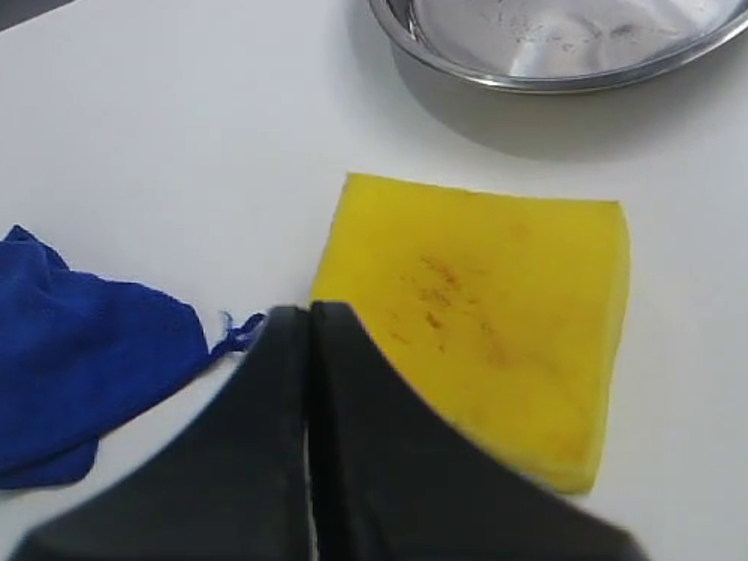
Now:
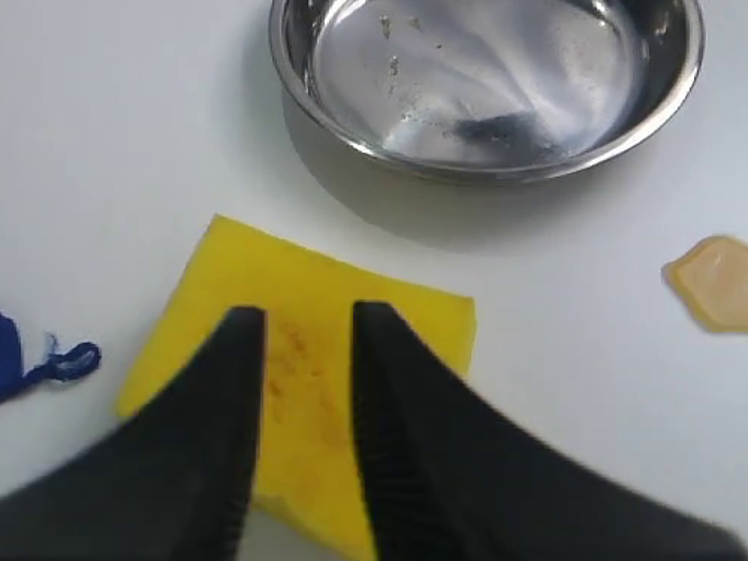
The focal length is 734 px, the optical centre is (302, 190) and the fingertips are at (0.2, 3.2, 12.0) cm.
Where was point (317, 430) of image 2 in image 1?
[482, 353]
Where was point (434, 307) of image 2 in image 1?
[578, 218]
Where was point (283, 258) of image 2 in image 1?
[420, 200]
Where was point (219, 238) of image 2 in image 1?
[355, 194]
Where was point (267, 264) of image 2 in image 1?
[405, 208]
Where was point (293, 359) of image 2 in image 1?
[447, 293]
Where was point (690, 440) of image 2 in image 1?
out of view
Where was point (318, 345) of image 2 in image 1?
[470, 275]
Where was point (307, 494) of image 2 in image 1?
[481, 413]
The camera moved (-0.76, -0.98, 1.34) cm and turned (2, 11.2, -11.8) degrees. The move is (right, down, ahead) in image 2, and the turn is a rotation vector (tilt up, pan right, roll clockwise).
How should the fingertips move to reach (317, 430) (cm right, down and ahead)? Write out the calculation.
In image 1: (482, 353)
Lens distortion: small
Corrected for the turn = (482, 353) rotated by (-2, -11.2, 11.8) degrees = (298, 394)
Parallax in y = 394 - 430 = -36 px
Pixels from centre = 394 - 190 = 204 px
Depth = (focal length * move down - pixels from centre * move ahead) / parallax = (734 * (-0.98) - 204 * 1.34) / (-36) = (-719.32 - 273.36) / (-36) = -992.68 / (-36) = 27.6 cm
Right of the camera = (x - centre x) * depth / focal length = (317 - 302) * 27.6 / 734 = 0.6 cm
Down from the camera = (y - centre y) * depth / focal length = (430 - 190) * 27.6 / 734 = 9.0 cm
From the fingertips = (right, down, depth) - fingertips = (0.6, 9.0, 27.6) - (0.2, 3.2, 12.0) = (0.4, 5.8, 15.6) cm
Between the fingers? no
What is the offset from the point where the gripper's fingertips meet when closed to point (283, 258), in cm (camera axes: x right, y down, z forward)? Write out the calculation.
In image 1: (420, 200)
Lens distortion: small
Corrected for the turn = (420, 200) rotated by (-2, -11.2, 11.8) degrees = (269, 234)
Parallax in y = 234 - 258 = -24 px
Pixels from centre = 234 - 190 = 44 px
Depth = (focal length * move down - pixels from centre * move ahead) / parallax = (734 * (-0.98) - 44 * 1.34) / (-24) = (-719.32 - 58.96) / (-24) = -778.28 / (-24) = 32.4 cm
Right of the camera = (x - centre x) * depth / focal length = (283 - 302) * 32.4 / 734 = -0.8 cm
Down from the camera = (y - centre y) * depth / focal length = (258 - 190) * 32.4 / 734 = 3.0 cm
From the fingertips = (right, down, depth) - fingertips = (-0.8, 3.0, 32.4) - (0.2, 3.2, 12.0) = (-1.0, -0.2, 20.4) cm
Between the fingers? no
